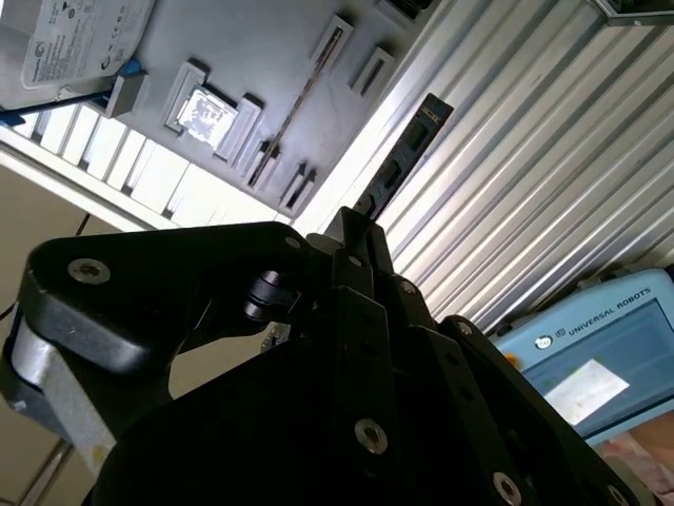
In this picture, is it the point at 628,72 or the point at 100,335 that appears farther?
the point at 628,72

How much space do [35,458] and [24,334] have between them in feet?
2.118

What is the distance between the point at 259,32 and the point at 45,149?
0.211 m

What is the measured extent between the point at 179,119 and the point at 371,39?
0.158m

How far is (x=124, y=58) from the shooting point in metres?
0.293

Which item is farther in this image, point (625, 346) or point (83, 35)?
point (625, 346)

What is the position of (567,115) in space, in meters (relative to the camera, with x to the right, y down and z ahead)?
(0.191, -0.113, 0.340)

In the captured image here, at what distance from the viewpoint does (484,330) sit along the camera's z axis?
44.8 centimetres

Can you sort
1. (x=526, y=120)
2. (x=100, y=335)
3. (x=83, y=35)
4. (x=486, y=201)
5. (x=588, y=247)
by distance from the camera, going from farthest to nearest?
(x=588, y=247) > (x=486, y=201) > (x=526, y=120) > (x=83, y=35) > (x=100, y=335)

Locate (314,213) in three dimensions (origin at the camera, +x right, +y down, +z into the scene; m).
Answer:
(-0.020, -0.035, 0.380)

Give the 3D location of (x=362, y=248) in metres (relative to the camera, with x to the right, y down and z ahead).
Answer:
(0.009, -0.001, 0.135)

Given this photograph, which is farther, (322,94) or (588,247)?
(588,247)

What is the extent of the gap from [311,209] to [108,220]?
187 millimetres

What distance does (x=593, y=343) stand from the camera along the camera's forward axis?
1.346ft

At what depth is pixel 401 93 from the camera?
33.1 centimetres

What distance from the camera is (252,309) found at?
4.06 inches

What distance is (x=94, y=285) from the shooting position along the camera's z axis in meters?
0.071

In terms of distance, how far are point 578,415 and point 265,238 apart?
1.650ft

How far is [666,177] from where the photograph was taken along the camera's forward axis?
1.205ft

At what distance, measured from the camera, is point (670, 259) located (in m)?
0.408

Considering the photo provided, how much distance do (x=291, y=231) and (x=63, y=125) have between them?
32.7cm

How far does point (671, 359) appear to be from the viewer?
1.401ft

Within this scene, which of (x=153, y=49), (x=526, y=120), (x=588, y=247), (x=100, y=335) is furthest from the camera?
(x=588, y=247)
